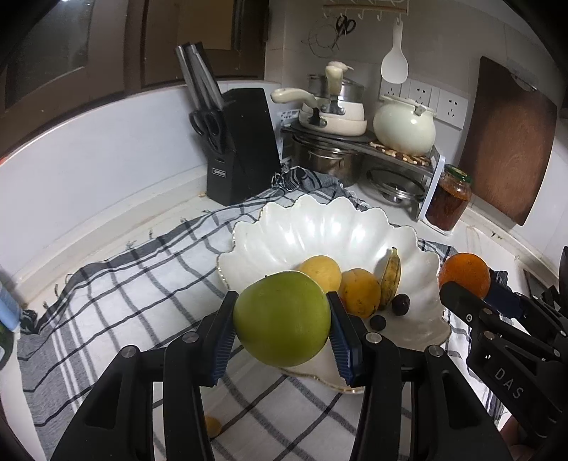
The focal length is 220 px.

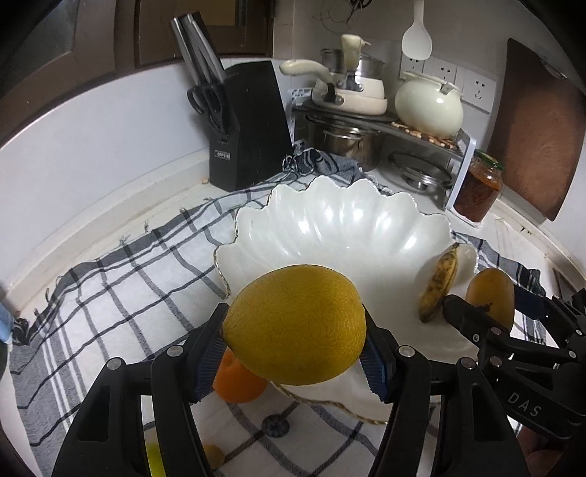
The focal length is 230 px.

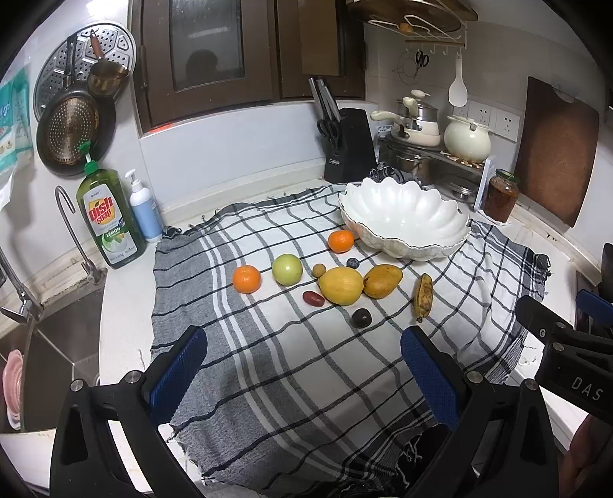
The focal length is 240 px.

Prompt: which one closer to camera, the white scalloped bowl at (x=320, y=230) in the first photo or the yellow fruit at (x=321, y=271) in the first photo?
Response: the yellow fruit

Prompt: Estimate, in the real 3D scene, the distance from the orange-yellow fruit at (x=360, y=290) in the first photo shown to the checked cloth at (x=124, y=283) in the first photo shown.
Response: approx. 33.1 centimetres

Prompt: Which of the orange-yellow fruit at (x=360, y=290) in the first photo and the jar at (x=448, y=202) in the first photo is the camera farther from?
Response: the jar

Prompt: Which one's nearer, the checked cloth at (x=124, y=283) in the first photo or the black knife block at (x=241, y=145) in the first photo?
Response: the checked cloth

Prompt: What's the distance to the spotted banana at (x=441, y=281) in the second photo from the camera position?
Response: approx. 20.7 centimetres

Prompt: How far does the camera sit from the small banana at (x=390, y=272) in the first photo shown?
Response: approx. 26.7 centimetres

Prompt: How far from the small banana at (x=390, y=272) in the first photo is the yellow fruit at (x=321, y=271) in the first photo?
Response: approx. 10.9 centimetres

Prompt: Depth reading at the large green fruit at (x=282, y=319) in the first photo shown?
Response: approx. 8.3 centimetres

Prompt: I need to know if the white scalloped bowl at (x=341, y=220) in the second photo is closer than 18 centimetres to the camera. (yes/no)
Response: no

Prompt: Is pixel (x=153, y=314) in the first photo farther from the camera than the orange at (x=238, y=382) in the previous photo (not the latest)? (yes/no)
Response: yes

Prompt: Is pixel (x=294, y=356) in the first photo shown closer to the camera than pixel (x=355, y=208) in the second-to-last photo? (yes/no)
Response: yes

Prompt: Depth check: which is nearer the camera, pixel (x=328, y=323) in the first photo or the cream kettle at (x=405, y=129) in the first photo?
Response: pixel (x=328, y=323) in the first photo

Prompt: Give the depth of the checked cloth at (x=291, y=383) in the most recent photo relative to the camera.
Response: approx. 25.3 centimetres

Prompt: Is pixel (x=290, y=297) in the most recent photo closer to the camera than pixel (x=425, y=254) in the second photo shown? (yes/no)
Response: no

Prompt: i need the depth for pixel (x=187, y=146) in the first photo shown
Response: approx. 40.2 centimetres

